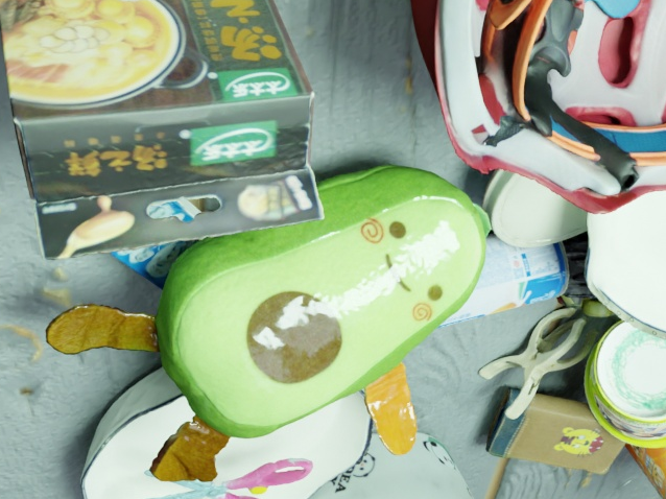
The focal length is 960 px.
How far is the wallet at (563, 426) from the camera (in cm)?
84.6
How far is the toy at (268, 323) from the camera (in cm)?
53.4
